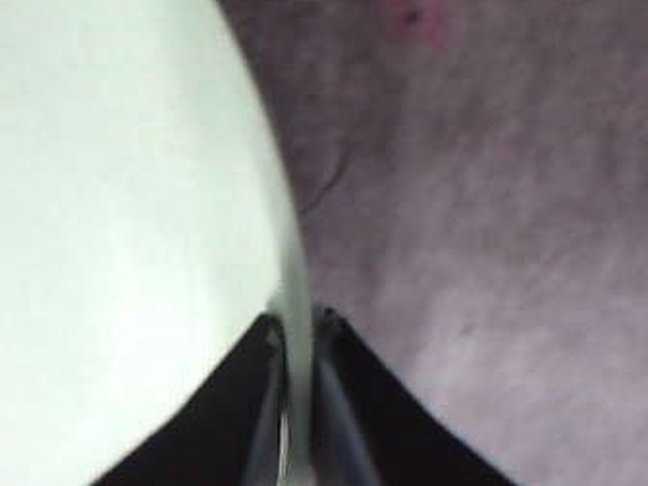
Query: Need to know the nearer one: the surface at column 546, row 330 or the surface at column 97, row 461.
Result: Of the surface at column 546, row 330 and the surface at column 97, row 461, the camera is closer to the surface at column 546, row 330.
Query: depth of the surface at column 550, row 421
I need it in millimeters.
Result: The depth of the surface at column 550, row 421 is 151 mm.
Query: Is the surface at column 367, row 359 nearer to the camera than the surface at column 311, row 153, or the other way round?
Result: Comparing the surface at column 311, row 153 and the surface at column 367, row 359, the smaller distance from the camera belongs to the surface at column 367, row 359.
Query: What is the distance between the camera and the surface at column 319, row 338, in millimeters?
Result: The distance between the lens and the surface at column 319, row 338 is 122 mm.
